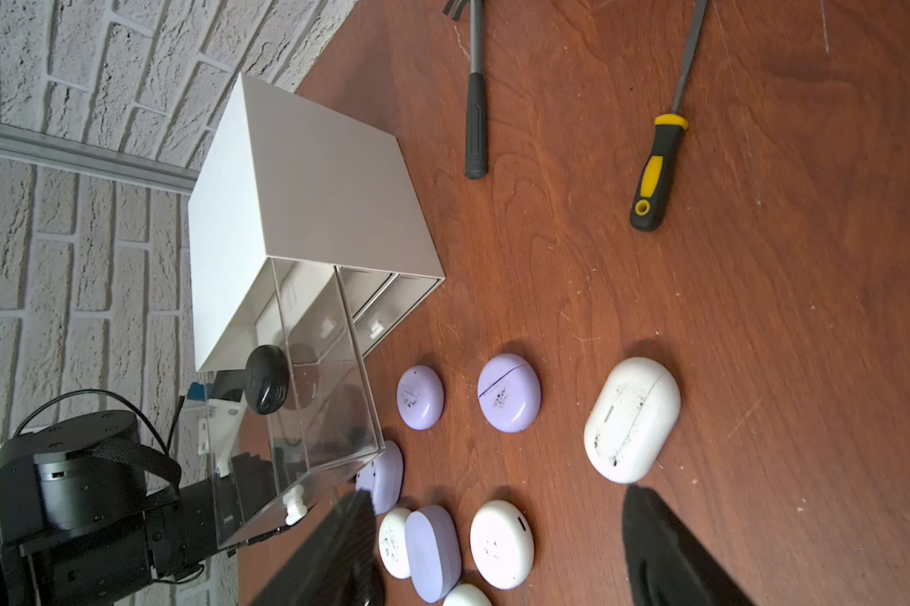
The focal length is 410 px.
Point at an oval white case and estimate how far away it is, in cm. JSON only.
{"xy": [639, 401], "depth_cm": 21.2}
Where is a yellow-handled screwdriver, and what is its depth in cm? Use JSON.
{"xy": [647, 212], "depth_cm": 22.7}
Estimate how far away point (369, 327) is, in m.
0.385
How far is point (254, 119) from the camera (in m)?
0.307
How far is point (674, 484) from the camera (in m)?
0.219
